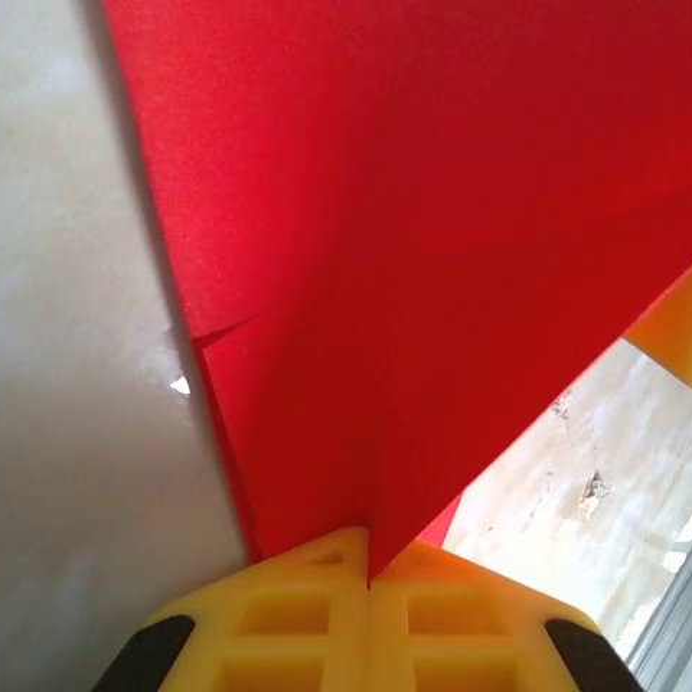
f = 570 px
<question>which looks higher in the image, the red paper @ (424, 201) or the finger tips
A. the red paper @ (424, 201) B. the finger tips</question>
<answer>A. the red paper @ (424, 201)</answer>
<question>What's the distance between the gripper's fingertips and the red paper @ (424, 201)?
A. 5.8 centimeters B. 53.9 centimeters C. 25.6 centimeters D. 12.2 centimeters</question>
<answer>A. 5.8 centimeters</answer>
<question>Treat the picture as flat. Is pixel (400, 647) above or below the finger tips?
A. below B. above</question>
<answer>A. below</answer>
